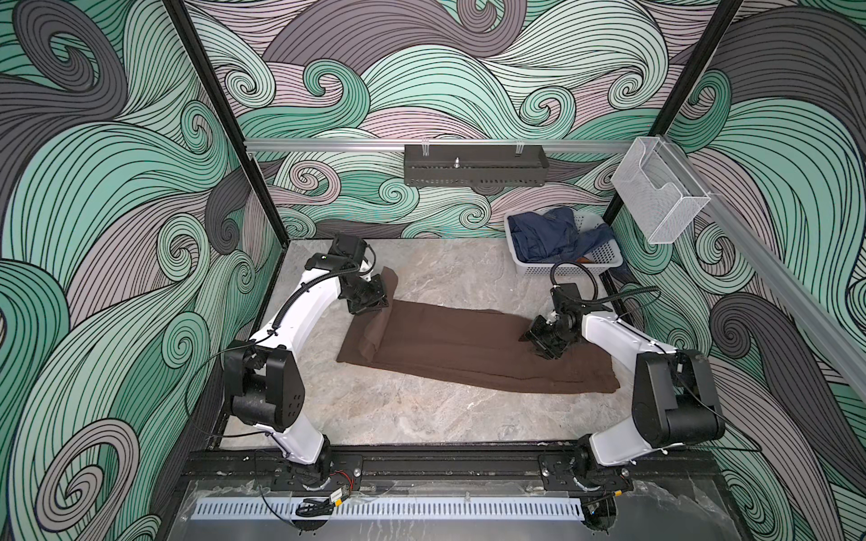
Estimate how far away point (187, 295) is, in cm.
78.4
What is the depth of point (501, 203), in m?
1.183
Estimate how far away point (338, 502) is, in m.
0.705
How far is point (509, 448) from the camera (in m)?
0.814
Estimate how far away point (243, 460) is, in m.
0.773
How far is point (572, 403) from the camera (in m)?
0.858
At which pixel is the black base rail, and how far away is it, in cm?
(237, 467), 75.7 cm
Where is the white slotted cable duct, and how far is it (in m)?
(515, 509), 0.707 m
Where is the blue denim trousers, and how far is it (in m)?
(550, 235), 1.149 m
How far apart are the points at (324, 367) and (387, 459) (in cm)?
30.2
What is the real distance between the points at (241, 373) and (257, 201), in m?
0.813
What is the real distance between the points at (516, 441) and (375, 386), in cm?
38.6
